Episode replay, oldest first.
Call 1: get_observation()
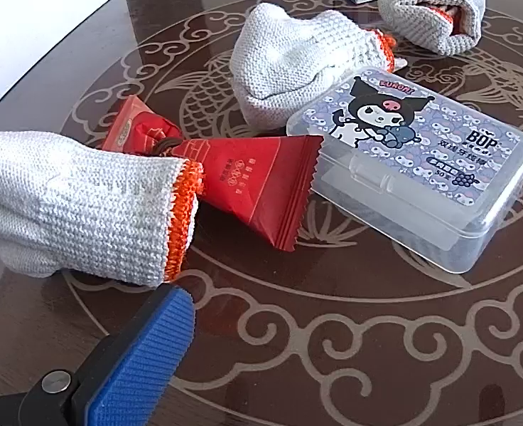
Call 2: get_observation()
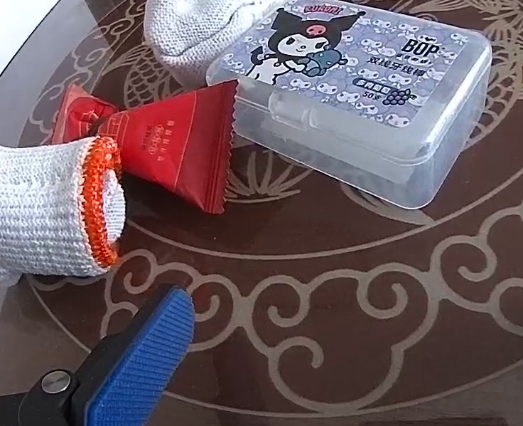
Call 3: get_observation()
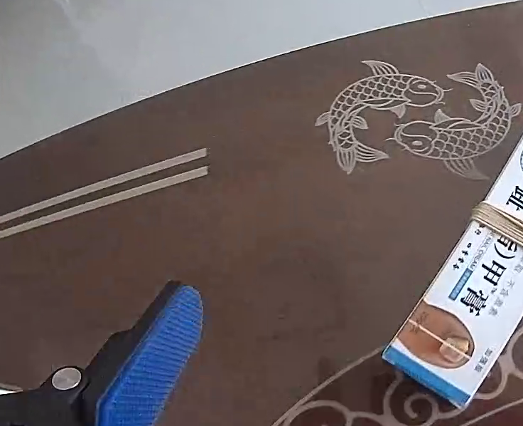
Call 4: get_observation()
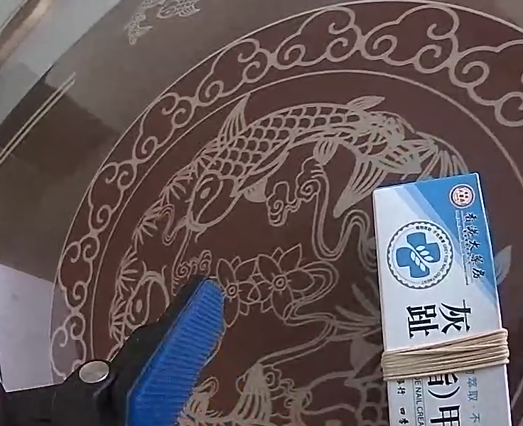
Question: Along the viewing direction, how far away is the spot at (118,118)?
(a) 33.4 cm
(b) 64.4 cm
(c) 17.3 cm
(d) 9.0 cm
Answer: (a) 33.4 cm

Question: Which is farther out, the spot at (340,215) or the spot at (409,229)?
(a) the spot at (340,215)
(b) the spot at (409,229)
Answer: (a) the spot at (340,215)

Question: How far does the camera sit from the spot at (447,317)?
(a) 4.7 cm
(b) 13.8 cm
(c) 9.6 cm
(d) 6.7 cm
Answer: (b) 13.8 cm

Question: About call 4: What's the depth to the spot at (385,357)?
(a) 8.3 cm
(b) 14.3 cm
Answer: (b) 14.3 cm

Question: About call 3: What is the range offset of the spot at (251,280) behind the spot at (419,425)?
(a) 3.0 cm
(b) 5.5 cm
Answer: (b) 5.5 cm

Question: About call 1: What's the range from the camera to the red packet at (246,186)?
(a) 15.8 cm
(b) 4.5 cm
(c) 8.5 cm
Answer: (a) 15.8 cm

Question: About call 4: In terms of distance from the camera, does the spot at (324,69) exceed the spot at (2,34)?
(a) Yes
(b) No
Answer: (b) No

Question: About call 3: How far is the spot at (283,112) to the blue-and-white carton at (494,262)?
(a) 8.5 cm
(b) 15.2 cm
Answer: (b) 15.2 cm

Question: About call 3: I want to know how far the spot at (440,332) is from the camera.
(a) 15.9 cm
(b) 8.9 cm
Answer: (a) 15.9 cm

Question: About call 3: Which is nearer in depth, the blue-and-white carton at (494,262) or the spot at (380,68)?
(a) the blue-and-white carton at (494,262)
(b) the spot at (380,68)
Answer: (a) the blue-and-white carton at (494,262)

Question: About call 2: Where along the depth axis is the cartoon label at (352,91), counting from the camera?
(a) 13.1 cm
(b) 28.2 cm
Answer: (a) 13.1 cm

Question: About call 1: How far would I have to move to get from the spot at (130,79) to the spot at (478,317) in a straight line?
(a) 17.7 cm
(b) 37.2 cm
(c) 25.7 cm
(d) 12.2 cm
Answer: (c) 25.7 cm

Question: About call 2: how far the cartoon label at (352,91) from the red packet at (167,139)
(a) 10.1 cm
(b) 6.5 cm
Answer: (b) 6.5 cm

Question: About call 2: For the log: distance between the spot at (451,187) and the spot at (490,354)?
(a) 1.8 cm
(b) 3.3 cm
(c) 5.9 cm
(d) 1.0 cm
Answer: (c) 5.9 cm

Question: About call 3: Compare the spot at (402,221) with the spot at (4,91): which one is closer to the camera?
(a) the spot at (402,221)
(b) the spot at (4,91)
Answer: (a) the spot at (402,221)

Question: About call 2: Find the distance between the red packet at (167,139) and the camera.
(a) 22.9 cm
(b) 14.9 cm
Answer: (b) 14.9 cm

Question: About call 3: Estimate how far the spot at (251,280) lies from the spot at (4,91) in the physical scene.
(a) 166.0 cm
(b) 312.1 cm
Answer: (a) 166.0 cm

